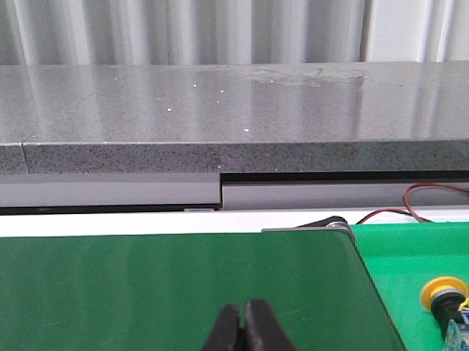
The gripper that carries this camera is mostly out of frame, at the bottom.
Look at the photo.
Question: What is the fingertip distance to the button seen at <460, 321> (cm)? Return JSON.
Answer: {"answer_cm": 28.3}

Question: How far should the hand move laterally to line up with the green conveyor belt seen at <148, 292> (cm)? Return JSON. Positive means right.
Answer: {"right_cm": -6.7}

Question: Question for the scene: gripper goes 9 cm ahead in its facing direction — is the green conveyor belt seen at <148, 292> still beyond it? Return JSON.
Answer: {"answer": true}

